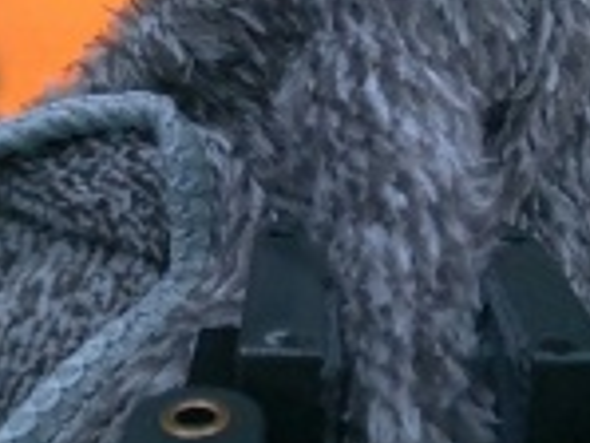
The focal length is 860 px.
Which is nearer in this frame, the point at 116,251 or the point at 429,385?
the point at 429,385

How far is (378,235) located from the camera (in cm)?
8.6

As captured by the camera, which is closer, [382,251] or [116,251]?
[382,251]

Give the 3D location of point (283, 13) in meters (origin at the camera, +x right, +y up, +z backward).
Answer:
(-0.001, 0.025, -0.103)

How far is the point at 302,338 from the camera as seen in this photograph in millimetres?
75

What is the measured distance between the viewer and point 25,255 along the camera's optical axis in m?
0.122

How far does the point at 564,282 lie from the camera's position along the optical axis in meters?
0.085

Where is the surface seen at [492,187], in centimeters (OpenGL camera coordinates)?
(2.2, 0.4, -9.4)

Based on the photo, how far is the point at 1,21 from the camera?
0.162 m

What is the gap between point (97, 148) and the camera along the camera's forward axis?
11.7 cm

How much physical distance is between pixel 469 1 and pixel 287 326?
4.4 cm

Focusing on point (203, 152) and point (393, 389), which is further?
point (203, 152)

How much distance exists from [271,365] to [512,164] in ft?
0.134

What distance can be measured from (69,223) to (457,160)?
0.185 feet

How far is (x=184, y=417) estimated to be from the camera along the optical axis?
70 mm

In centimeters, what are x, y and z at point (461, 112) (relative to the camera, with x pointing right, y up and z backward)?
(1.8, 1.2, -9.2)

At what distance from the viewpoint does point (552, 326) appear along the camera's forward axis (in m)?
0.077

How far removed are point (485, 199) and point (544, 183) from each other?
0.049ft

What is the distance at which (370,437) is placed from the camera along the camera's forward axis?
0.259 feet

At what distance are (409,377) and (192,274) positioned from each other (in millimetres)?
31

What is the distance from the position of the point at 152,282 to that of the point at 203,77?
0.028 m
